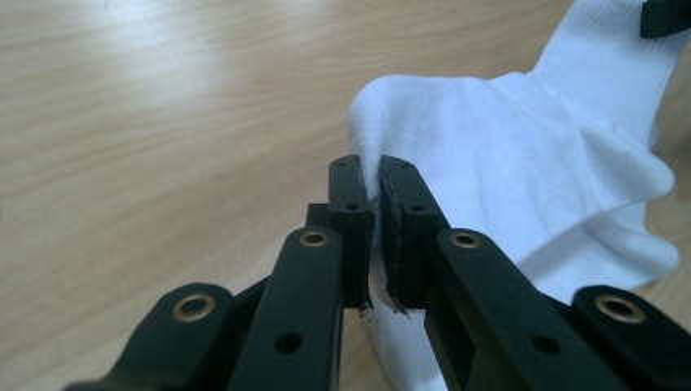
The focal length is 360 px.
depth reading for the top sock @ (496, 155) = 16 cm
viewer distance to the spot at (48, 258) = 15 cm
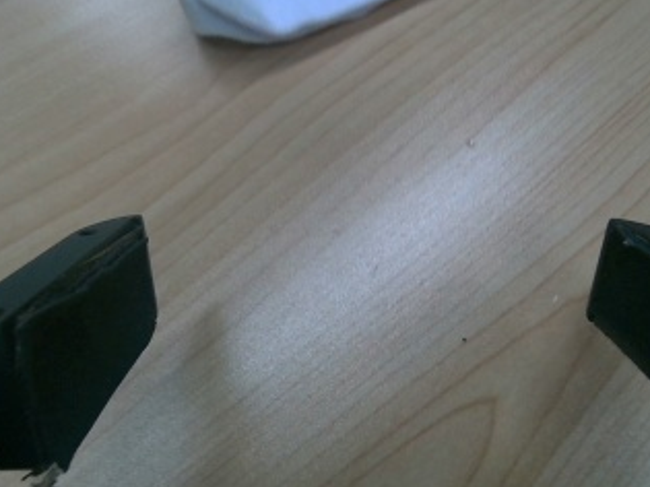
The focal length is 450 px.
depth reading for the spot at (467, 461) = 10 cm
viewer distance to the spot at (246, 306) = 12 cm
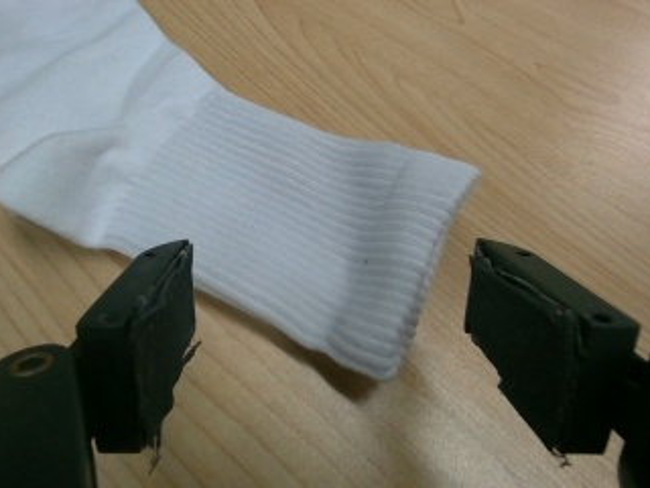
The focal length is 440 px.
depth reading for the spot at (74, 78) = 16 cm
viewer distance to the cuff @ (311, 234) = 14 cm
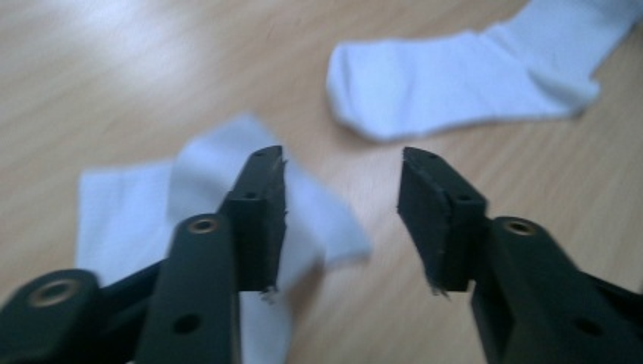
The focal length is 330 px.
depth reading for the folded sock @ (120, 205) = 18 cm
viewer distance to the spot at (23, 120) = 20 cm
